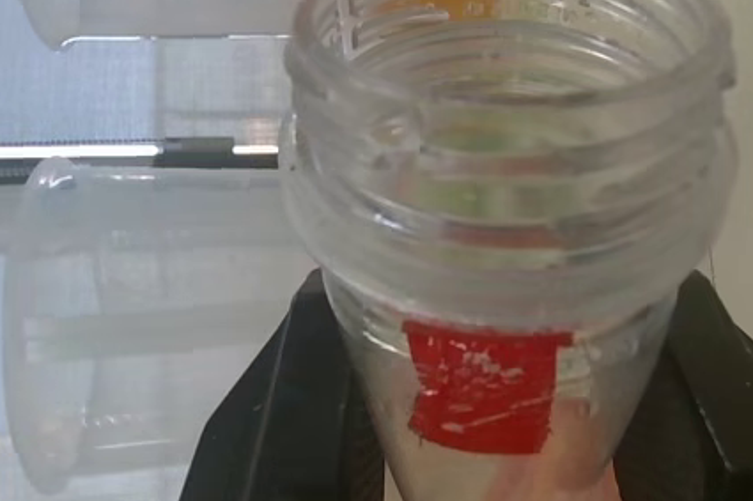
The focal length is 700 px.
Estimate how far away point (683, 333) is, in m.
0.066
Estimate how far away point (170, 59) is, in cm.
78.5
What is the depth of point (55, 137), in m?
0.775
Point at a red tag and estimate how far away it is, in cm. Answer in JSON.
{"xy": [484, 400], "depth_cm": 6.0}
